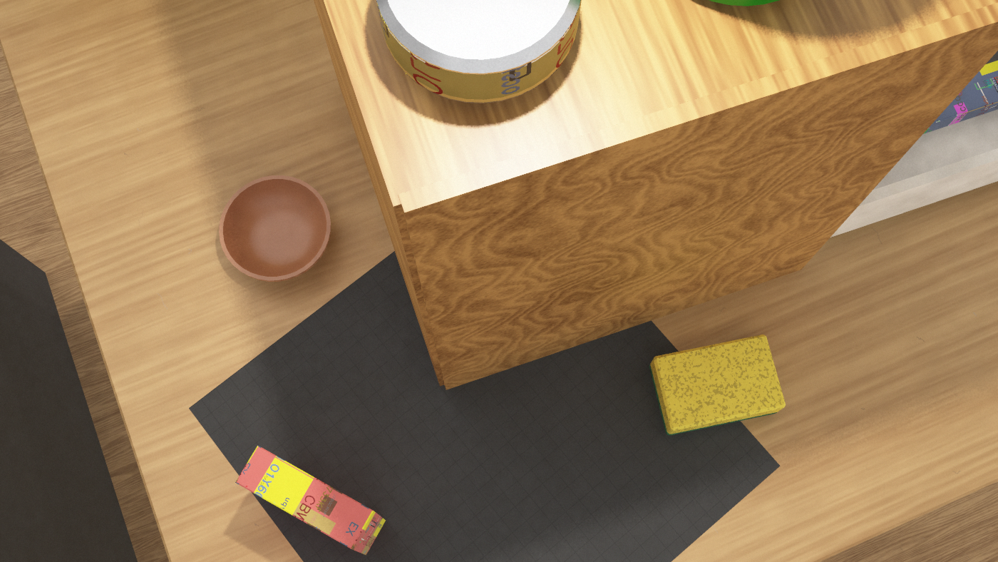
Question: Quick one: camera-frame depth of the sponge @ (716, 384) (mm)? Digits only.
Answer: 794

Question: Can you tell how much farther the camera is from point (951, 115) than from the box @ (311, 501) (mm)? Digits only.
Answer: 135

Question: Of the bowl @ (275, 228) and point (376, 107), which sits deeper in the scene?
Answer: bowl @ (275, 228)

